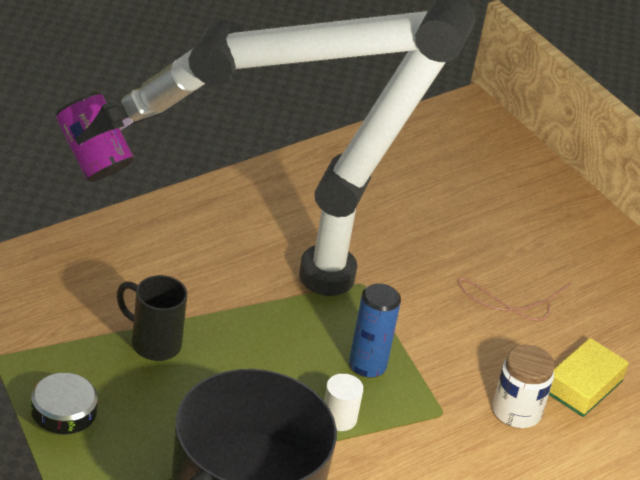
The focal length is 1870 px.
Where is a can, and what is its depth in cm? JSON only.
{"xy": [98, 148], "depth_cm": 263.5}
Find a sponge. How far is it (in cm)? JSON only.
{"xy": [587, 377], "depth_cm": 255.8}
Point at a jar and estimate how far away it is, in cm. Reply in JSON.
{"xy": [524, 386], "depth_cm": 246.8}
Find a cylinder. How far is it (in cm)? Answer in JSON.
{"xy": [344, 400], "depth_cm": 243.5}
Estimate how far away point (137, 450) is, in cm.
240.2
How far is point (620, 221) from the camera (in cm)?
288.5
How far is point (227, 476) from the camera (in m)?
2.382
